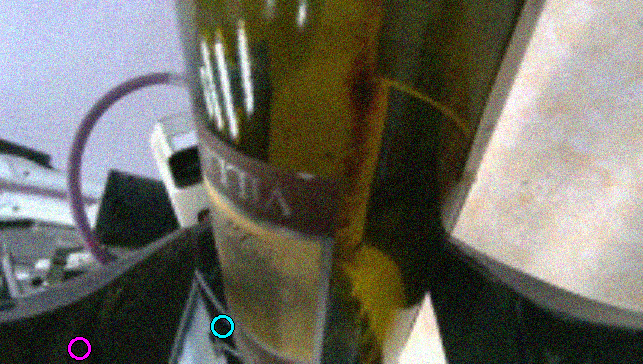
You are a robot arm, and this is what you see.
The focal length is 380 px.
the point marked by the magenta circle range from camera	7 cm
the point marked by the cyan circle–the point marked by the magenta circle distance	15 cm
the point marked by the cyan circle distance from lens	22 cm
